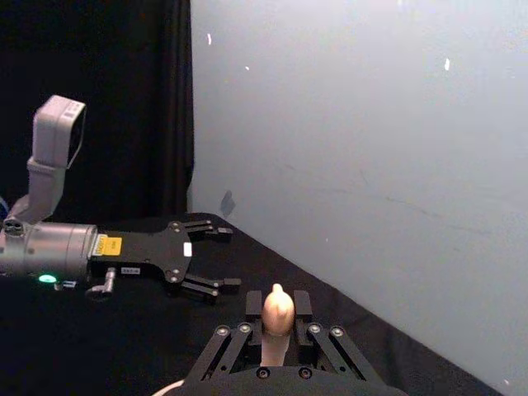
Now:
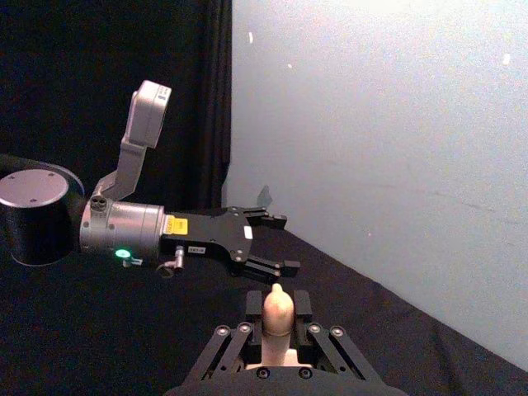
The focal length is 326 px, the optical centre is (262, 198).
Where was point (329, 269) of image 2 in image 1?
[288, 276]
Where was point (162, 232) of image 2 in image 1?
[91, 254]
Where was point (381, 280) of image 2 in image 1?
[340, 286]
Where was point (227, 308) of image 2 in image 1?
[176, 324]
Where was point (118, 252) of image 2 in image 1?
[42, 278]
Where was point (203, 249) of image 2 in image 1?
[137, 270]
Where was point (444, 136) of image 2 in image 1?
[394, 141]
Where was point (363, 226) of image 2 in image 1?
[321, 231]
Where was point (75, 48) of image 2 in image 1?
[19, 48]
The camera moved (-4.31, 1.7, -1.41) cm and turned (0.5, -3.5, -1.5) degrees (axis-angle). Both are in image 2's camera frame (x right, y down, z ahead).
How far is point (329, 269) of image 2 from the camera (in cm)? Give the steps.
In image 1: (288, 276)
Lens distortion: small
With the camera's turn undone = (288, 276) rotated by (-0.5, 3.5, 1.5) degrees = (306, 280)
Shift in x = 306 - 329 = -23 px
Pixels from centre = 306 - 262 = 44 px
Depth = (focal length * move right - pixels from centre * move ahead) / shift = (326 * (-4.31) - 44 * (-1.41)) / (-23) = (-1405.06 - (-62.04)) / (-23) = -1343.02 / (-23) = 58.4 cm
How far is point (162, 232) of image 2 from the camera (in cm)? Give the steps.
In image 1: (91, 254)
Lens distortion: small
With the camera's turn undone = (91, 254) rotated by (-0.5, 3.5, 1.5) degrees = (114, 251)
Shift in x = 114 - 162 = -48 px
Pixels from centre = 114 - 262 = -148 px
Depth = (focal length * move right - pixels from centre * move ahead) / shift = (326 * (-4.31) - (-148) * (-1.41)) / (-48) = (-1405.06 - 208.68) / (-48) = -1613.74 / (-48) = 33.6 cm
